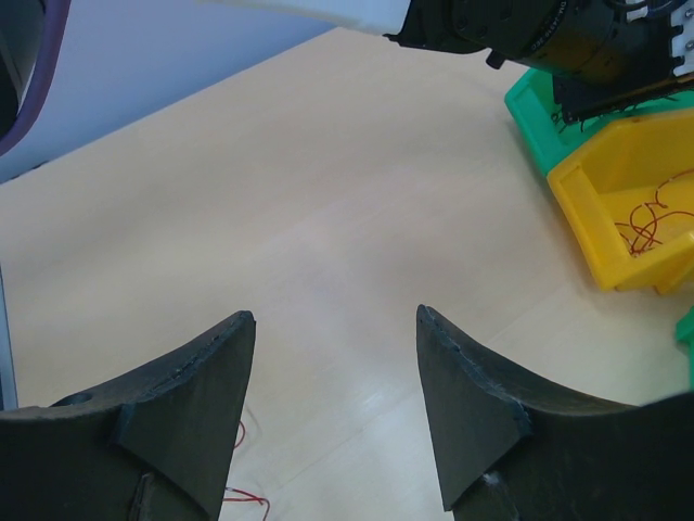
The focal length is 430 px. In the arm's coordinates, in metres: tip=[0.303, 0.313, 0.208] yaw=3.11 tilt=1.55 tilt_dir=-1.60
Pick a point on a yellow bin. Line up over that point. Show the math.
Yellow bin: pixel (622, 189)
Spot straight below the gripper: (376, 459)
Error right in the picture: about 0.233 m
Error up in the picture: about 0.211 m
Picture right, in the arm's axes = (cos(yaw), sin(yaw)) = (cos(3.11), sin(3.11)) = (-1.000, 0.032)
Picture up, in the arm's axes = (-sin(yaw), cos(yaw)) = (-0.032, -1.000)
Move = error right * picture right + error up * picture up = 0.233 * (-1.000, 0.032) + 0.211 * (-0.032, -1.000) = (-0.240, -0.204) m
New position = tip + move = (0.303, 0.313) + (-0.240, -0.204) = (0.063, 0.109) m
Length of the move = sqrt((-0.240)^2 + (-0.204)^2) = 0.315 m
Lined up already (within 0.02 m)? 0.315 >= 0.02, so no
